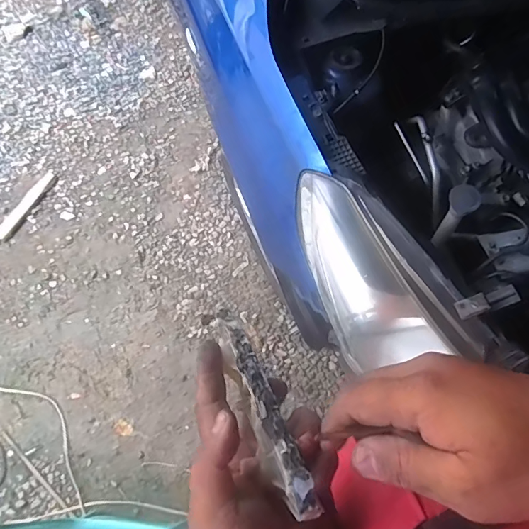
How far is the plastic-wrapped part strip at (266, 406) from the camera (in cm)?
29.8
